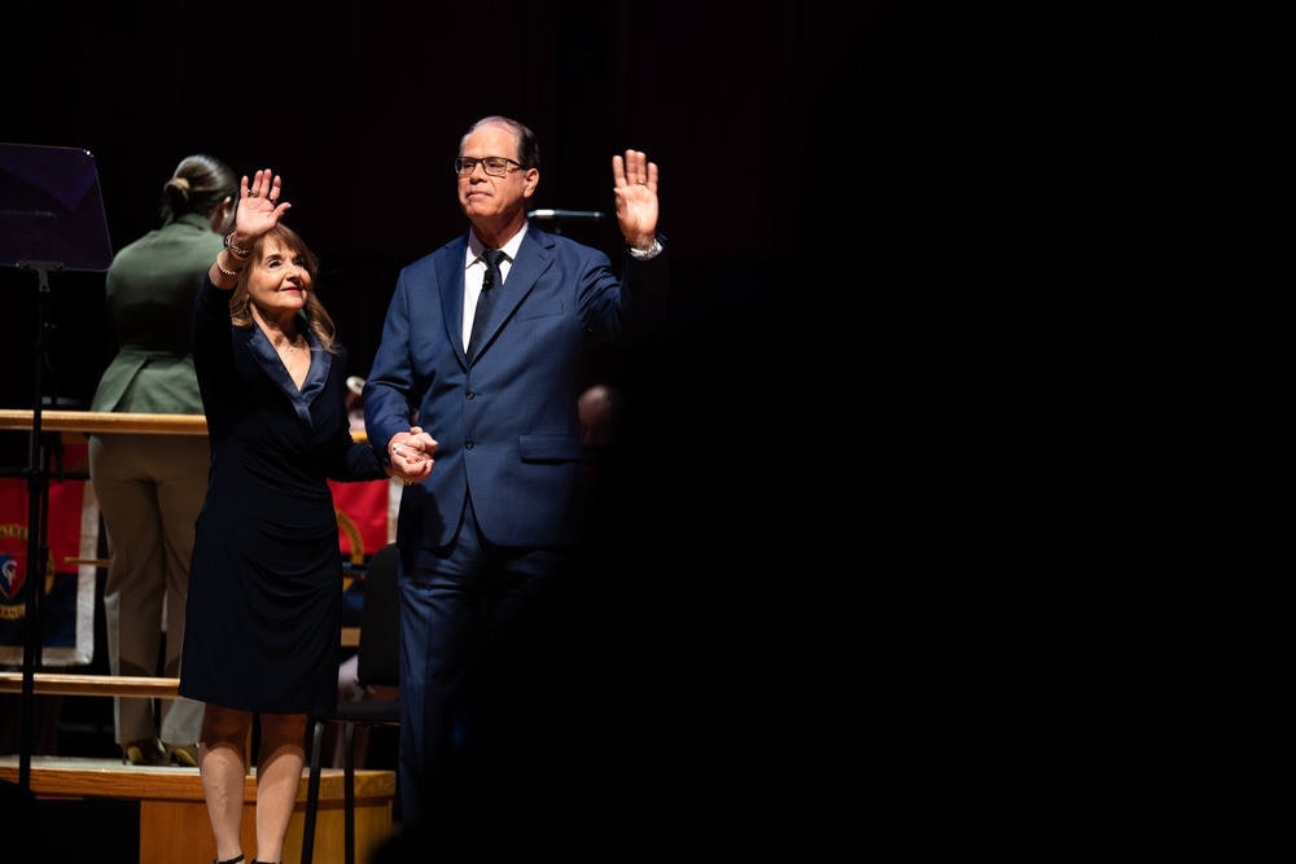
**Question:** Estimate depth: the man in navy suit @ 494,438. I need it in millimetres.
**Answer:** 4941 mm

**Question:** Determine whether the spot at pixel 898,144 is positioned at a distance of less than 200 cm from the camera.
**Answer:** no

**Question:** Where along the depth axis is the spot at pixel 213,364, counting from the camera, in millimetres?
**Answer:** 5297 mm

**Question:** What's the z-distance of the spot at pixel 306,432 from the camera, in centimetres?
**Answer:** 537.0 cm

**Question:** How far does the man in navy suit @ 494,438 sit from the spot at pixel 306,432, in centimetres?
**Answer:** 65.2 cm

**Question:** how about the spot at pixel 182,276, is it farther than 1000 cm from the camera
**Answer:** no

